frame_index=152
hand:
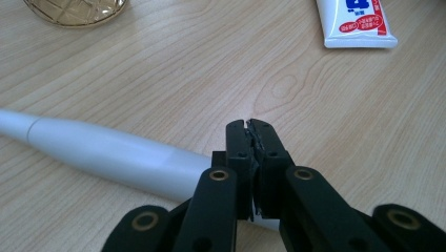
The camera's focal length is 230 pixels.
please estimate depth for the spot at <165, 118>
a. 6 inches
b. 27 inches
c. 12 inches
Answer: a.
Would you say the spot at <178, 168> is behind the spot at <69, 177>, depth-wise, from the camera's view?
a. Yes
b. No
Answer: b.
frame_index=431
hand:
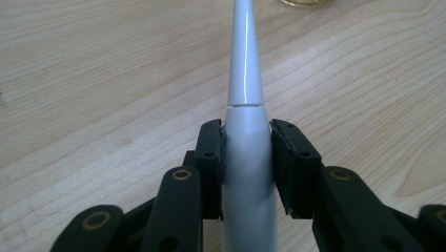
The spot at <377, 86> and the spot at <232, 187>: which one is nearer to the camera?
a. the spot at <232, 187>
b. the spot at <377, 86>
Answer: a.
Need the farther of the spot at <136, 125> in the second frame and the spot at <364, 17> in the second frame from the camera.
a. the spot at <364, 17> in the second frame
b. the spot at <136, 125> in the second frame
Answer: a.
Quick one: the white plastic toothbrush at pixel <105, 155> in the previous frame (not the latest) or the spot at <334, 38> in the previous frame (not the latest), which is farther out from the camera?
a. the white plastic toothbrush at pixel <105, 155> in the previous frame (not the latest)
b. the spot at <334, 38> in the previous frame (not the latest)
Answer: b.
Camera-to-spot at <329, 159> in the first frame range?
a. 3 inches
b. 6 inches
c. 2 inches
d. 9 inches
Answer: b.
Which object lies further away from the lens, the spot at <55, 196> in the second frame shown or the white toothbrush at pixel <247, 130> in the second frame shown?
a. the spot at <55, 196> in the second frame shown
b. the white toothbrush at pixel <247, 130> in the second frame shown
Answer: a.
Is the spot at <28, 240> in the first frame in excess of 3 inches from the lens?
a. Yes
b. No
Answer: a.
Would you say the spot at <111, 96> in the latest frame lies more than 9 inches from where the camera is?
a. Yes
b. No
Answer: b.
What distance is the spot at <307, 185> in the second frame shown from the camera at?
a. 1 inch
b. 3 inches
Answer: b.
